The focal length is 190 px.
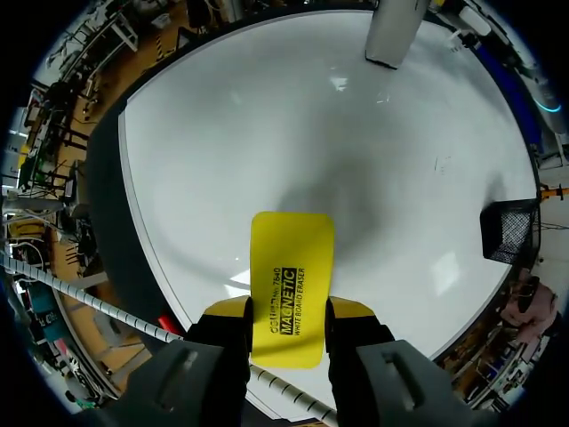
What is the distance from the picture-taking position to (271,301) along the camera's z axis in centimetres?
10.6

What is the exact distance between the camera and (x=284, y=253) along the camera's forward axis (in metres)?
0.107

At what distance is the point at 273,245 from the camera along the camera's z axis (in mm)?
107

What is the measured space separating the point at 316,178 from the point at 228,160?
0.085 metres

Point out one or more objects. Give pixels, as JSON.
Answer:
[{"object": "black mesh basket", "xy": [515, 229]}]

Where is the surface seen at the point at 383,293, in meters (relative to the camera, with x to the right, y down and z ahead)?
(0.096, 0.077, 0.163)

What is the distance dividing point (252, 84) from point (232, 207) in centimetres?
14.0

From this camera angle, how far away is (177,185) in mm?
168

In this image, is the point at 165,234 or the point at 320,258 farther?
the point at 165,234

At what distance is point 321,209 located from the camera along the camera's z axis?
0.164 m

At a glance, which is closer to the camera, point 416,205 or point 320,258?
point 320,258

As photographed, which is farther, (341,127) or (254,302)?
(341,127)

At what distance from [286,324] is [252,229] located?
0.063m

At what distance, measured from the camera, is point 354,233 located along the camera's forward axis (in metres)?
0.164

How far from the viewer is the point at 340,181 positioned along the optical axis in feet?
0.539

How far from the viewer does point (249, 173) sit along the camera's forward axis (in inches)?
6.56

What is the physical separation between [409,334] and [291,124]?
27.6 centimetres

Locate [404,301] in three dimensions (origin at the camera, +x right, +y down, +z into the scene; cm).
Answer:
(12.7, 9.1, 16.2)
